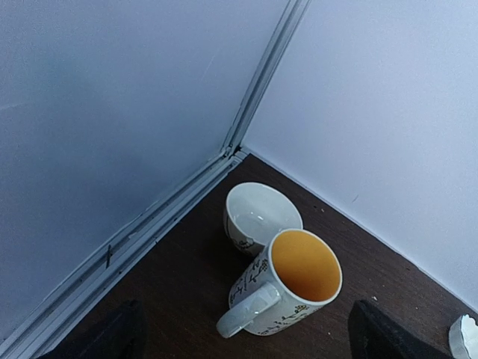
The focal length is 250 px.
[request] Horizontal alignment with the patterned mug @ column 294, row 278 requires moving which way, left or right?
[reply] Right.
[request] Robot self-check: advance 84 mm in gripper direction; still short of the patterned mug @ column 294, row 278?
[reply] Yes.
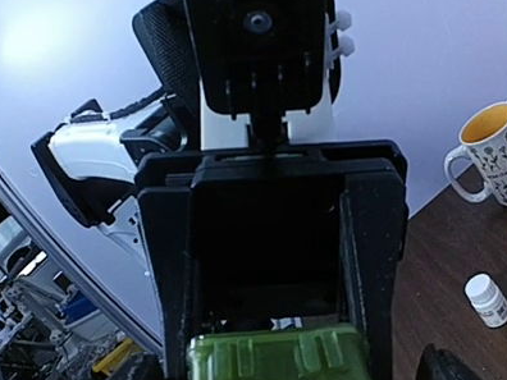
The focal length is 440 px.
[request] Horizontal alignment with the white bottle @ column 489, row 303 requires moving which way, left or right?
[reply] Right.
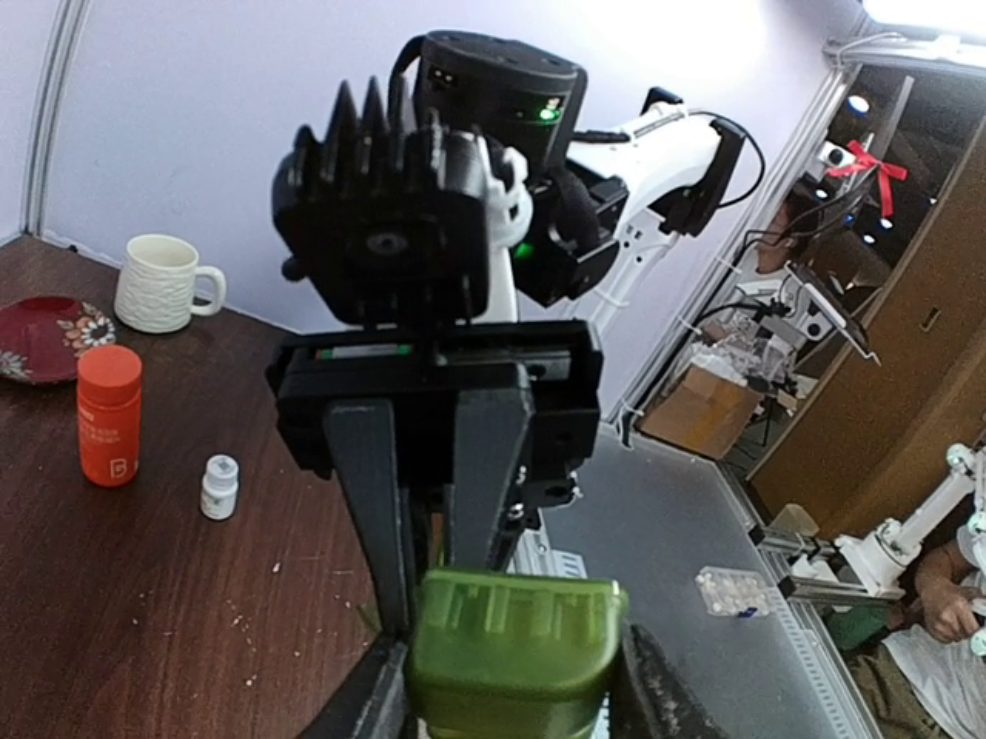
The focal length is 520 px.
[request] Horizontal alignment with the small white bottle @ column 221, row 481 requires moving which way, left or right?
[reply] Left.
